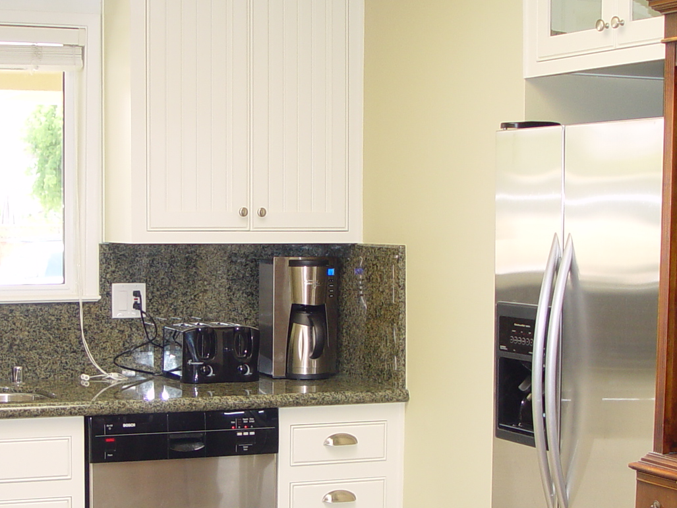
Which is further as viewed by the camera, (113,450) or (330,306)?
(330,306)

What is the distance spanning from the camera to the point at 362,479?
382 centimetres

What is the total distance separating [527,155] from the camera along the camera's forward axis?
318 centimetres

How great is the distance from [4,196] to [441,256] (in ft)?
4.98

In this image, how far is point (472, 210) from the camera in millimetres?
3517

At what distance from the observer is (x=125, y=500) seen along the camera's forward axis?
11.4 ft

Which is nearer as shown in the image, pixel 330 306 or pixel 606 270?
pixel 606 270

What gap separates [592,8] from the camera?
313cm

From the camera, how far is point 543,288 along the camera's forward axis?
302 centimetres

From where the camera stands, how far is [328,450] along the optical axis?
3765 mm

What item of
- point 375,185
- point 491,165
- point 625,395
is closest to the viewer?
point 625,395

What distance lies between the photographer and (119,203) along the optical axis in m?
3.92

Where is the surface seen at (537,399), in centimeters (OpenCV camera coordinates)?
(49, 36, 303)

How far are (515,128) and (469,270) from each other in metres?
0.47

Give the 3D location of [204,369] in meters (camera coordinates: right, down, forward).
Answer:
(-0.44, 0.38, 3.85)

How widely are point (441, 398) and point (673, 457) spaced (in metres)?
1.13

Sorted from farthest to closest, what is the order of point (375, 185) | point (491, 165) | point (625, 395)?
point (375, 185), point (491, 165), point (625, 395)

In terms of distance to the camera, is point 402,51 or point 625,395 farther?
point 402,51

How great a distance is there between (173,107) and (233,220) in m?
0.42

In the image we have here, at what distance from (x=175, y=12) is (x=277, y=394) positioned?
1.28 meters

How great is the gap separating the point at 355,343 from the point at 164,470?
921 millimetres

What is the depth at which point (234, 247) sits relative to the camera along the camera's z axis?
428 cm

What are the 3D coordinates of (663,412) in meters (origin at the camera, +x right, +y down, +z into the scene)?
(0.69, 0.34, 2.63)
